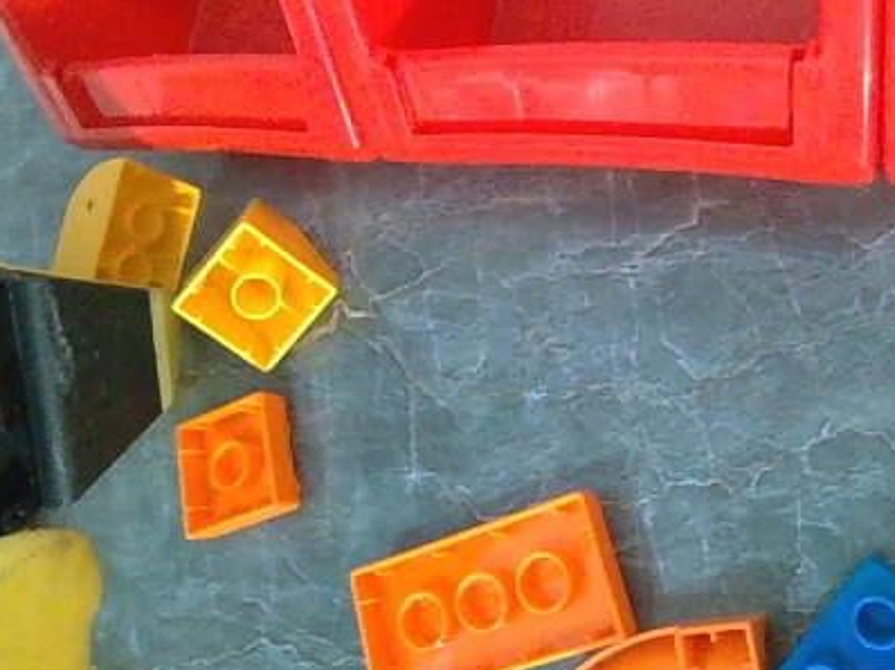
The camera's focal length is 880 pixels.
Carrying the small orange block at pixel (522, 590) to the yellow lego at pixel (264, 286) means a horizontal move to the left in the frame.
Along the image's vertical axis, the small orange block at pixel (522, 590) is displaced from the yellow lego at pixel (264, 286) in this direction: down.
